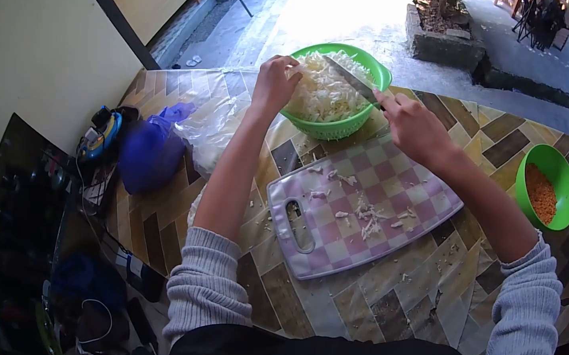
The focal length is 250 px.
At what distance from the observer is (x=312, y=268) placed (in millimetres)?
415

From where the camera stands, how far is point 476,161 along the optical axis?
1.356 feet

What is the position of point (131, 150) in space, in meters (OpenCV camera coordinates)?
(-0.330, -0.049, 0.448)

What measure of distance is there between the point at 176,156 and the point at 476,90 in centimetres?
230.5

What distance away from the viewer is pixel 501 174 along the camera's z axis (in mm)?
384

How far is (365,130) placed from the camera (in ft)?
1.662

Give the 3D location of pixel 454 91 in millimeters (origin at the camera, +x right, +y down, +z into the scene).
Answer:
(1378, -678, 1555)

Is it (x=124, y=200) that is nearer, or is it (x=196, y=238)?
(x=196, y=238)

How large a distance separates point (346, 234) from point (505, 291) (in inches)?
11.38

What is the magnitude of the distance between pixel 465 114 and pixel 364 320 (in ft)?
1.672

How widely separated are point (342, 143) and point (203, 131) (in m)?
0.285

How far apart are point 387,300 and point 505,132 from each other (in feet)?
1.620

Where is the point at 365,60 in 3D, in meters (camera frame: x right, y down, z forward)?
(0.168, -0.246, 0.452)

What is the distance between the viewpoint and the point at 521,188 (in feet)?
0.976

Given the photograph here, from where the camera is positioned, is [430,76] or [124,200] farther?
[430,76]

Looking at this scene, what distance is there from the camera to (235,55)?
322.6cm

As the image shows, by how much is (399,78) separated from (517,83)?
4.600 feet

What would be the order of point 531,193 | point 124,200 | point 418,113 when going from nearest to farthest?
point 418,113 < point 531,193 < point 124,200

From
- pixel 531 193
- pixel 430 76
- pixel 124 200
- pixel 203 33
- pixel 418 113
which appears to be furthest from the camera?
pixel 203 33

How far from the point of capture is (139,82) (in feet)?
2.766

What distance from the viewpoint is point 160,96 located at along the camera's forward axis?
753mm

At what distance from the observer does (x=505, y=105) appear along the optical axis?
129.9 cm

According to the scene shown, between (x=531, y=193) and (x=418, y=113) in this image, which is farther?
(x=531, y=193)
